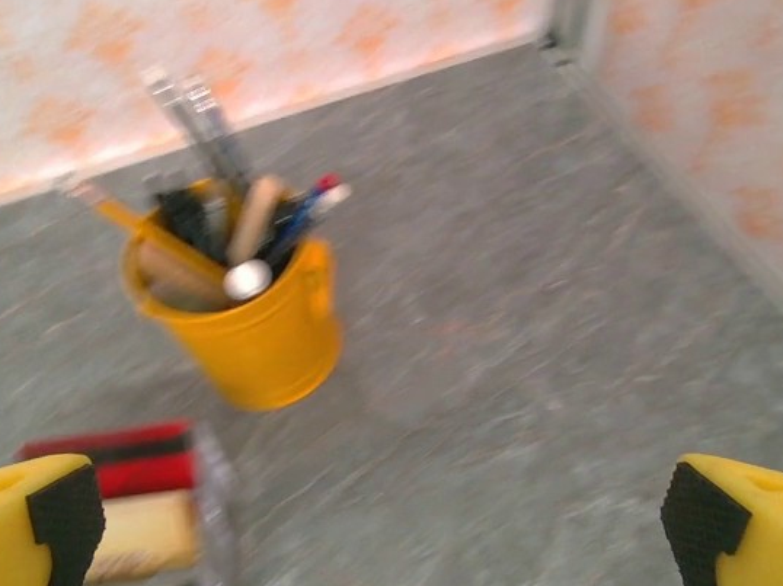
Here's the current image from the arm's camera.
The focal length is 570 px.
Question: how far in front of the tool tip is the yellow pen cup located at (252, 329), along the approach
I need it in mm. Format: JSON
Answer: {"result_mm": 171}

Question: The yellow pen cup located at (252, 329), left of the hand or right of it? Format: JSON
Answer: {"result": "left"}

